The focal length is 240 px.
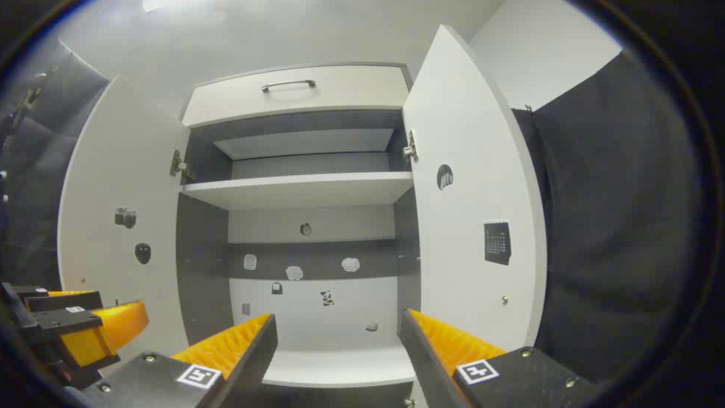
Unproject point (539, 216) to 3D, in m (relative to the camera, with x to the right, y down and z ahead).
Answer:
(0.181, 0.011, 0.194)

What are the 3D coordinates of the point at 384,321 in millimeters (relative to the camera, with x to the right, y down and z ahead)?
(79, 419, 671)

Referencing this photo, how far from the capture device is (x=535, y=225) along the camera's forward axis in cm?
19.5

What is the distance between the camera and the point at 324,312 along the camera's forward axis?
2.147 feet

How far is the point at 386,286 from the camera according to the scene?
704 mm

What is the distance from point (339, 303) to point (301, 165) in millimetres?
517

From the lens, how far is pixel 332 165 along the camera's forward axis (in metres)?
0.776

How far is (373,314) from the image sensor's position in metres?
0.674

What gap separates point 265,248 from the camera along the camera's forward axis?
2.225ft

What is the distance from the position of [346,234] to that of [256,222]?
0.290 meters

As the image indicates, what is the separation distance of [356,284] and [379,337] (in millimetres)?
220

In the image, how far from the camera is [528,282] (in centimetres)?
19.4

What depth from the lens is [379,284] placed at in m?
0.703

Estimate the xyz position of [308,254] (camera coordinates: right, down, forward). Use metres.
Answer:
(-0.164, 0.175, 0.697)

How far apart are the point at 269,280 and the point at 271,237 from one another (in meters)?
0.151

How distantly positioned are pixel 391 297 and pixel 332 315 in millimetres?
196

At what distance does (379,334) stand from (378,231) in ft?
1.252

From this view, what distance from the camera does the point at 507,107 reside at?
227mm
